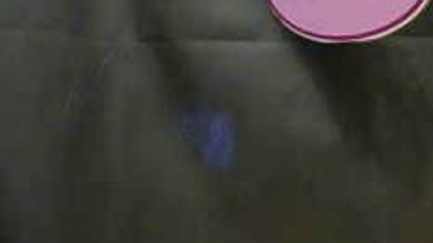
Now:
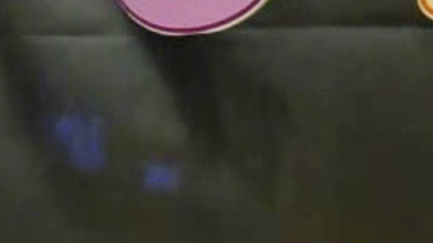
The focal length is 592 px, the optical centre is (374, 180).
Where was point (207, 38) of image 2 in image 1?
[359, 45]
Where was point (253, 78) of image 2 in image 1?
[403, 84]
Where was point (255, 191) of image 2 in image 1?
[407, 191]
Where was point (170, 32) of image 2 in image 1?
[324, 40]
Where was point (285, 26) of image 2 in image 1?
out of view
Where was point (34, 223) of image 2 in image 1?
[188, 216]
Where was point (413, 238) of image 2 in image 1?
out of view
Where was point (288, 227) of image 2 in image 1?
out of view
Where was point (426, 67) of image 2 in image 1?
out of view
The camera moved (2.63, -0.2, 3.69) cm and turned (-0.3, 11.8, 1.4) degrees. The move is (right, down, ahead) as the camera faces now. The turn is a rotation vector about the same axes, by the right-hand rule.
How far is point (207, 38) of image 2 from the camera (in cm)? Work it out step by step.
In image 1: (359, 45)
Lens distortion: too large to triangulate
Depth by eye ≈ 58.6 cm
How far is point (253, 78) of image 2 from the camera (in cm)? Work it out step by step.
In image 1: (403, 84)
Lens distortion: too large to triangulate
Depth by eye ≈ 59.3 cm
